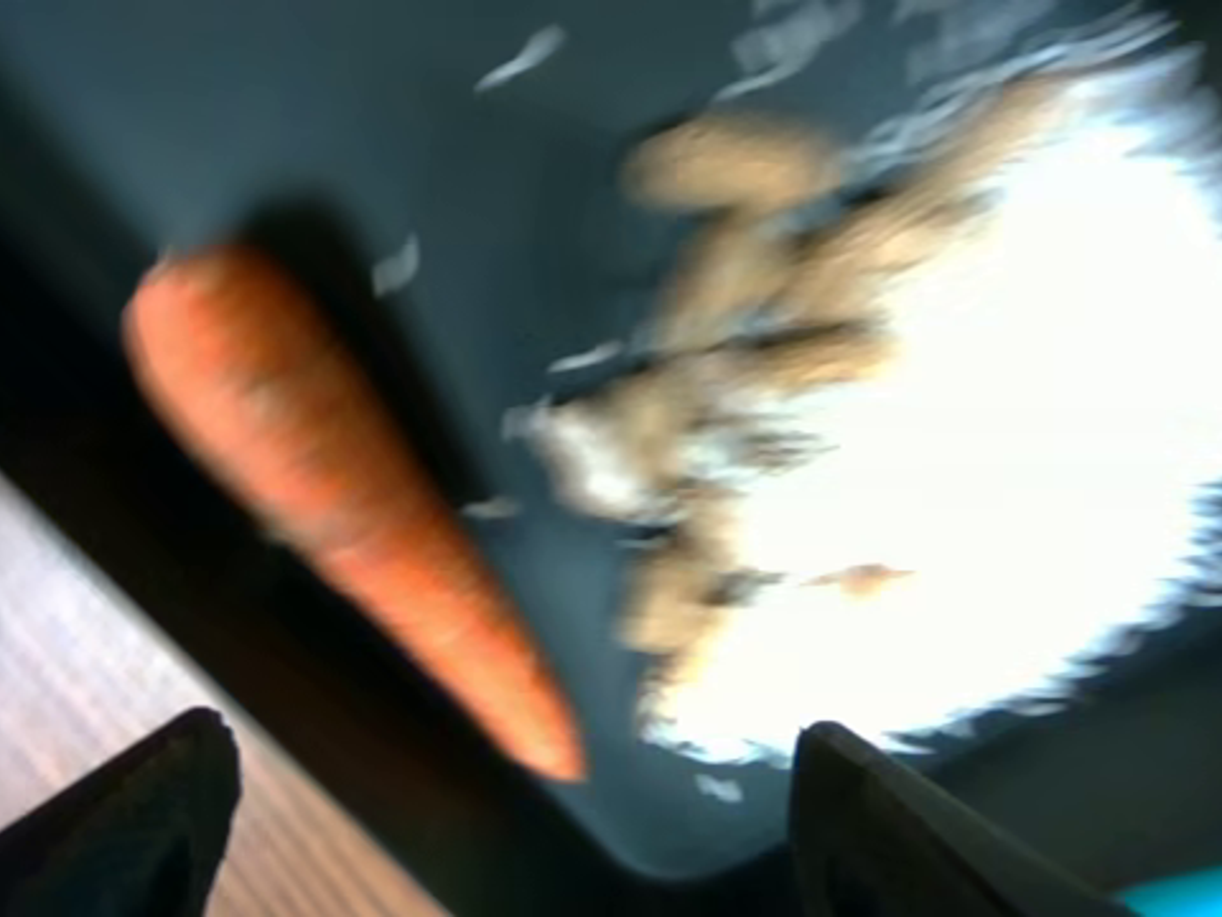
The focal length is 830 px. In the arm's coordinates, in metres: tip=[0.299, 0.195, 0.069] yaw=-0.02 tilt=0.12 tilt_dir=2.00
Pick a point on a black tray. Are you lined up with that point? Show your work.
Black tray: at (210, 128)
Where the gripper would land: (531, 510)
Offset right in the picture: about -0.055 m
Offset up in the picture: about 0.069 m
Picture right, in the arm's axes = (cos(yaw), sin(yaw)) = (cos(-0.02), sin(-0.02)) = (1.000, -0.020)
Picture up, in the arm's axes = (-sin(yaw), cos(yaw)) = (0.020, 1.000)
Move = offset right * picture right + offset up * picture up = -0.055 * (1.000, -0.020) + 0.069 * (0.020, 1.000) = (-0.054, 0.070) m
Goal = tip + move = (0.299, 0.195) + (-0.054, 0.070) = (0.245, 0.265) m
Length of the move = sqrt((-0.054)^2 + 0.070^2) = 0.088 m
Lined up (within 0.02 m)? 0.088 >= 0.02, so no
